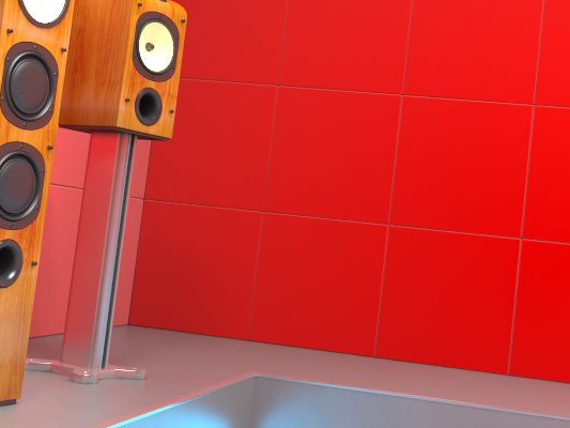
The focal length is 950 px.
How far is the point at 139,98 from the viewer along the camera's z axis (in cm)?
249

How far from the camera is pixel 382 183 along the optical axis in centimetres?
360

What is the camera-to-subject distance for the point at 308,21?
371 centimetres

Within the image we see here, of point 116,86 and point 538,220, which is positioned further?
point 538,220

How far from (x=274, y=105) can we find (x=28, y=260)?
71.3 inches

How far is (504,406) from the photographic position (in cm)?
271

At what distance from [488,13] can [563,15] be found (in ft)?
0.92

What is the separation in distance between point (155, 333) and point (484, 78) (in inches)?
61.8

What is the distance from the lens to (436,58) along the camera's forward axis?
3.56 m

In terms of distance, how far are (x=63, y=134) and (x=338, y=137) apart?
3.40 feet

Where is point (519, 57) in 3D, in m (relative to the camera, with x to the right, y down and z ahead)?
(0.88, -0.59, 3.48)

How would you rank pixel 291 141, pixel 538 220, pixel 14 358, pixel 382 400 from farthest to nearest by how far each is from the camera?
pixel 291 141
pixel 538 220
pixel 382 400
pixel 14 358

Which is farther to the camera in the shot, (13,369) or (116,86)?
(116,86)

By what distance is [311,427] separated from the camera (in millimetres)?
2806

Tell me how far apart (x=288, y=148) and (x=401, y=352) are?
2.94ft

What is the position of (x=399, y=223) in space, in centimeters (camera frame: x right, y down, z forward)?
(43, 3, 357)

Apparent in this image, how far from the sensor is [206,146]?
3800 millimetres

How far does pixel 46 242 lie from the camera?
10.5 feet

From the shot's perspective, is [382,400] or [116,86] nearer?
[116,86]

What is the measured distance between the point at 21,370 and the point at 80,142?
1.37m

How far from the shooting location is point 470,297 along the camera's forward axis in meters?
3.48

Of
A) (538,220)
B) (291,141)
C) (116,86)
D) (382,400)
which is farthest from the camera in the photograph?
(291,141)

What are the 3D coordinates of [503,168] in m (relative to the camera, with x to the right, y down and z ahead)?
(0.81, -0.17, 3.47)
